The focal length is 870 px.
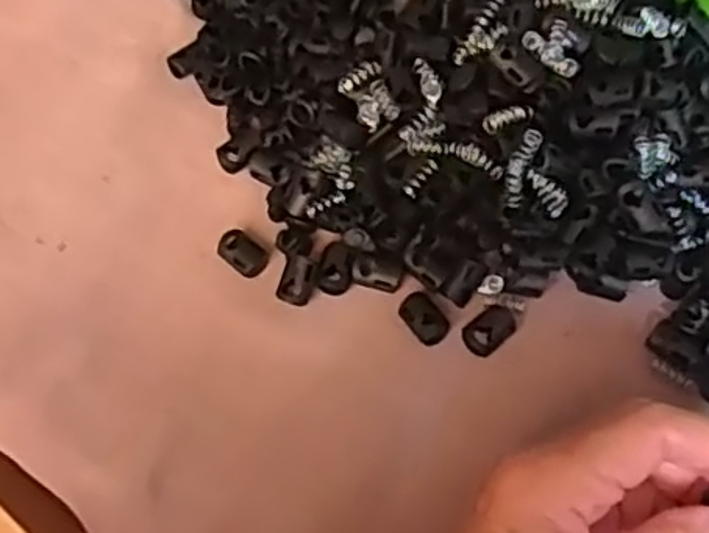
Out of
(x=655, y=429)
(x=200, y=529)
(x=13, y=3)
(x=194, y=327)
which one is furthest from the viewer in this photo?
(x=13, y=3)

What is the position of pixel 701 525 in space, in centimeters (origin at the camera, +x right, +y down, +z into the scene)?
(10.2, 7.6, 25.4)

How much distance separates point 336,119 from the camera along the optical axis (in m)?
0.34

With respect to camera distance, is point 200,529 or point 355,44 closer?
point 200,529

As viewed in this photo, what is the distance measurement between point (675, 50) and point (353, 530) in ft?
0.70

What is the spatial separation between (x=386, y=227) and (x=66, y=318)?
0.442ft

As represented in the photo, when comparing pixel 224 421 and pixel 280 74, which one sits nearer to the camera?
pixel 224 421

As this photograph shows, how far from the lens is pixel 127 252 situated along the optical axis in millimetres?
365

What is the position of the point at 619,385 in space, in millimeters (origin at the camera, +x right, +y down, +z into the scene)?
(99, 44, 325)

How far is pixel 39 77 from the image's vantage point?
1.287ft

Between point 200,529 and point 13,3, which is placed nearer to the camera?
point 200,529

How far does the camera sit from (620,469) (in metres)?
0.25

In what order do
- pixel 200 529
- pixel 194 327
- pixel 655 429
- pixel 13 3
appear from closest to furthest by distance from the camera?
1. pixel 655 429
2. pixel 200 529
3. pixel 194 327
4. pixel 13 3

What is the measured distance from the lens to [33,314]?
35.4 cm

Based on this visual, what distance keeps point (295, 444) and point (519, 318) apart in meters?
0.10

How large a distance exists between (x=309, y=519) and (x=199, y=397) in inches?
2.55

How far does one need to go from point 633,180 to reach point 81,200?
22.5 centimetres

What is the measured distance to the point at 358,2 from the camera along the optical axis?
0.38m

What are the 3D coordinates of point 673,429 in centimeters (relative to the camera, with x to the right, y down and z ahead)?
(9.3, 4.7, 25.3)

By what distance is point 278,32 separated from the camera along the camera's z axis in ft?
1.25

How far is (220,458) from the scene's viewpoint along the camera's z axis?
1.050ft

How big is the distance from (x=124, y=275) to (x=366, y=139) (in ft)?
0.38

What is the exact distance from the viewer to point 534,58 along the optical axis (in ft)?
1.07
